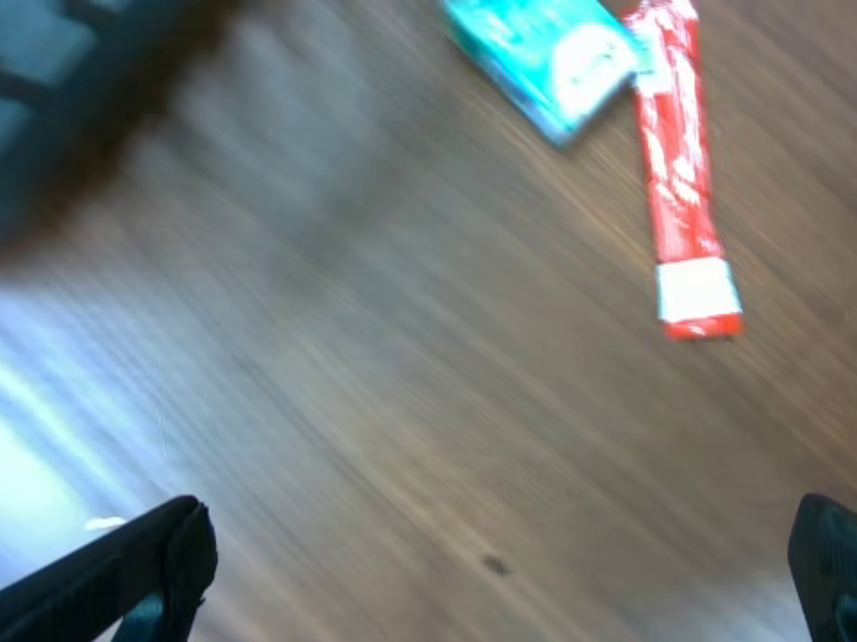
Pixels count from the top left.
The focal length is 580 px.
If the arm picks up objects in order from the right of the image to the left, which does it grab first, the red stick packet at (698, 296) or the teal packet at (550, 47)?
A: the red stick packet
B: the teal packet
A
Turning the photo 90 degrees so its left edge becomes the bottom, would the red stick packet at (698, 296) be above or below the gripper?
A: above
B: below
A
